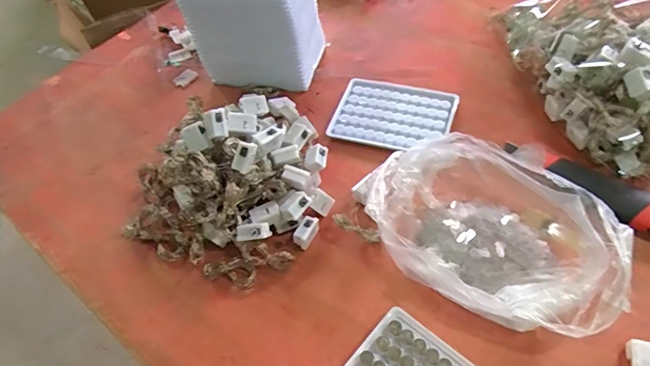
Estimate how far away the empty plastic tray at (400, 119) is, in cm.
51.5
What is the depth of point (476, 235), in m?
0.361
